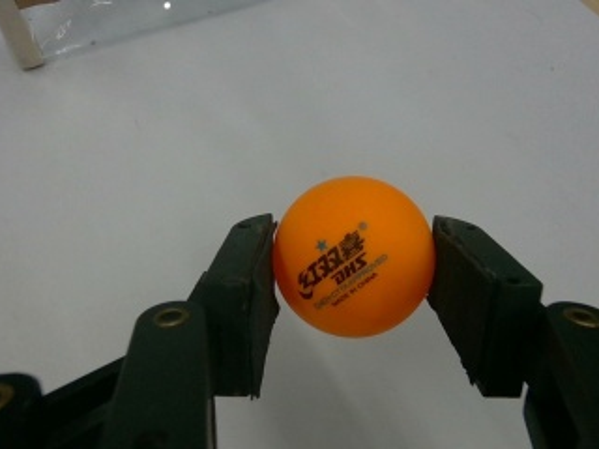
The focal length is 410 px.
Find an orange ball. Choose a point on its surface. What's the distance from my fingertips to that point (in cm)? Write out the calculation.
Where the fingertips would meet: at (351, 247), depth ≈ 11.2 cm
Orange ball: at (354, 255), depth ≈ 7.3 cm
Forward = object depth − fingertip depth = 7.3 − 11.2 = -3.9 cm
Right of the fingertips ≈ -0.2 cm
Down from the fingertips ≈ -0.1 cm
Distance = √(forward² + right² + down²) = √((-3.9)² + (-0.2)² + (-0.1)²) = 3.9 cm
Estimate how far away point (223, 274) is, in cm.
7.1
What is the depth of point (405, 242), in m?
0.08
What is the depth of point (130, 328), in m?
0.15
